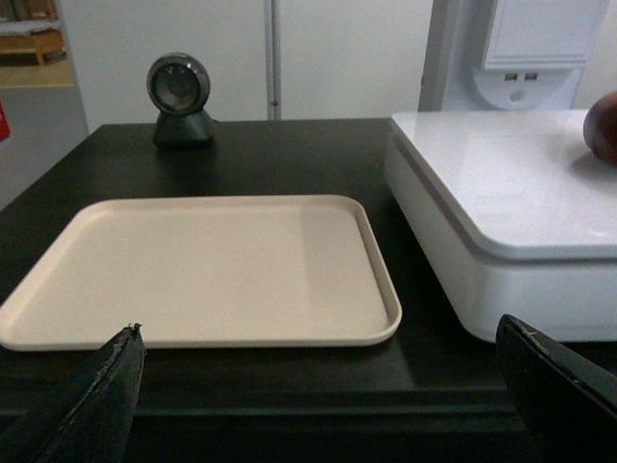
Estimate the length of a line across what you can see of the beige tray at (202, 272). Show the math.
Physical size ≈ 31.0 cm
Endpoints: (28, 275), (386, 269)
Size in the image = √((386 - 28)² + (275 - 269)²) = 358 px
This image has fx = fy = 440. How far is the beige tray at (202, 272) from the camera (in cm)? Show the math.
Depth = focal length · physical size / size in the image = 440 · 31.0 / 358 = 38.1 cm
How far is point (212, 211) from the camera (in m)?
0.492
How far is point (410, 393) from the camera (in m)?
0.281
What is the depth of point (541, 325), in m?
0.281
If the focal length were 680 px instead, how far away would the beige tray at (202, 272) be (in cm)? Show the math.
Depth = focal length · physical size / size in the image = 680 · 31.0 / 358 = 58.9 cm
